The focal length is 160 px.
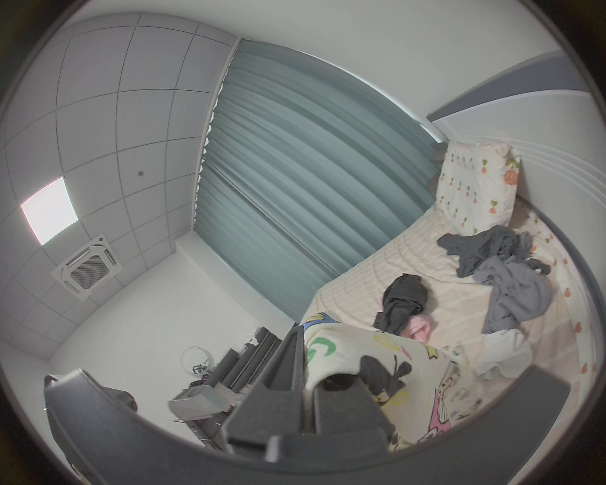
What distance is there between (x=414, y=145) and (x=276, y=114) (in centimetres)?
129.2

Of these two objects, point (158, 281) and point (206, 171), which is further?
point (158, 281)

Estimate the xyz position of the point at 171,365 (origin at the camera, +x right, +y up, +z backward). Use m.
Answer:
(-2.136, -2.002, -1.800)

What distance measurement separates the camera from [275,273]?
2.52 metres

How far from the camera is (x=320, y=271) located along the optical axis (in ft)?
6.83

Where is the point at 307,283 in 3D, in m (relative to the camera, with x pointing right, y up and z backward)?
(0.073, -0.574, -2.294)

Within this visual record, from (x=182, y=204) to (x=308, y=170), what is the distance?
229.1cm

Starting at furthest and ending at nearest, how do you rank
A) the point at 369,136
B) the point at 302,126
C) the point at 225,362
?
the point at 225,362 > the point at 302,126 > the point at 369,136

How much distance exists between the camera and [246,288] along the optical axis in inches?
117.52

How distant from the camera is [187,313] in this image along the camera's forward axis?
2430 mm

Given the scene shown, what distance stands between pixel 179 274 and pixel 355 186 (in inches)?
134.42

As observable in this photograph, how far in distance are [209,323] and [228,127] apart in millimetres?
3092

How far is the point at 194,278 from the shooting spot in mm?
2839

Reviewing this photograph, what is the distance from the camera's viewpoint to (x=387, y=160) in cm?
120.5

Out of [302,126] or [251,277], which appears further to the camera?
[251,277]

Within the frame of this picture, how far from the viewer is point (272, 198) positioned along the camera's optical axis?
185.9 centimetres

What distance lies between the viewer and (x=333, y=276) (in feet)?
6.63

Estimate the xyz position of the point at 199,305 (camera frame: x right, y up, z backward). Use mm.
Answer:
(-1907, -1164, -2619)

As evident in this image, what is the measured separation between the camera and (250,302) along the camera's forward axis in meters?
2.86

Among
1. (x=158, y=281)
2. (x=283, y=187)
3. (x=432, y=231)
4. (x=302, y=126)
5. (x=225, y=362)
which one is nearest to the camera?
(x=432, y=231)

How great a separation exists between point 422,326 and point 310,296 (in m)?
2.06

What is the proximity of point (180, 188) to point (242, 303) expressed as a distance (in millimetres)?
2223

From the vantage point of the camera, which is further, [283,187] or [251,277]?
[251,277]
